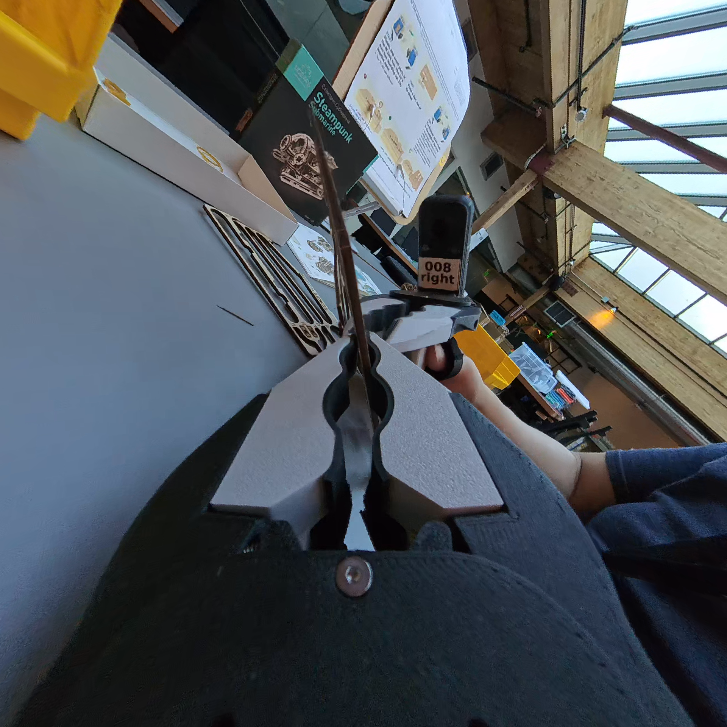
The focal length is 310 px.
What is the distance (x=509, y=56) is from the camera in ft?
13.508

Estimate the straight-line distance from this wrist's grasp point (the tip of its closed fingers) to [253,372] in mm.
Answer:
69

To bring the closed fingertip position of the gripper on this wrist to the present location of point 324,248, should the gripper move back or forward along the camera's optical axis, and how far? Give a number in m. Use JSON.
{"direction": "forward", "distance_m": 0.322}

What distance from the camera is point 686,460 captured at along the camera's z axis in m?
0.323

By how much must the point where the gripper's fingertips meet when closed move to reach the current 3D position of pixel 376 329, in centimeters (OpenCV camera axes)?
(0.9, -0.8, 4.9)

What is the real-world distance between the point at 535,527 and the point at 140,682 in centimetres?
6.7

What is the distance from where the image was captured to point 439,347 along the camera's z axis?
228 millimetres

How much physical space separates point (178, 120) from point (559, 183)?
18.024ft

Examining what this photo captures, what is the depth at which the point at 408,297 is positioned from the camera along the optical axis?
0.843ft

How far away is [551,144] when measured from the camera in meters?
4.262

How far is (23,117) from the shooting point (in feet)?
0.494

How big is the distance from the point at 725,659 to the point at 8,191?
46.5cm

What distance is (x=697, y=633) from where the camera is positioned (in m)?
0.205

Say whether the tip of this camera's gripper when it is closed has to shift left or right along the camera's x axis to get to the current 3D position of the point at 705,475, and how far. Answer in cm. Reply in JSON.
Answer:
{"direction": "right", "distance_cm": 31.8}

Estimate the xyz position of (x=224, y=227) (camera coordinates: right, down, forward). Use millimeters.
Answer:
(-126, -123, 276)

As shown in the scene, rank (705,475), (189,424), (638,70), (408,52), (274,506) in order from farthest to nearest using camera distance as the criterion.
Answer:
(638,70) → (408,52) → (705,475) → (189,424) → (274,506)

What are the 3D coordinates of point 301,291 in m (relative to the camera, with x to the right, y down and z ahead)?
(-0.061, -0.071, 0.300)

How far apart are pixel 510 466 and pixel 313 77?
0.539 meters

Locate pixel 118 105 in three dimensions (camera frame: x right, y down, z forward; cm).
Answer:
(-16.6, -17.5, 20.7)

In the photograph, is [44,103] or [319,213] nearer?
[44,103]

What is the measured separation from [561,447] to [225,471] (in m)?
0.426

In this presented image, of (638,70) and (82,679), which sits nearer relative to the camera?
(82,679)

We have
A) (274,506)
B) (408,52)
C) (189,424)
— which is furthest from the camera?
(408,52)

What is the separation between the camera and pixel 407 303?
0.236 meters

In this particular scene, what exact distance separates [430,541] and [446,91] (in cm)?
86.4

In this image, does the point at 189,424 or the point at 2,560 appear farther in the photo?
the point at 189,424

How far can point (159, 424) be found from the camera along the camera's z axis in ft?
0.377
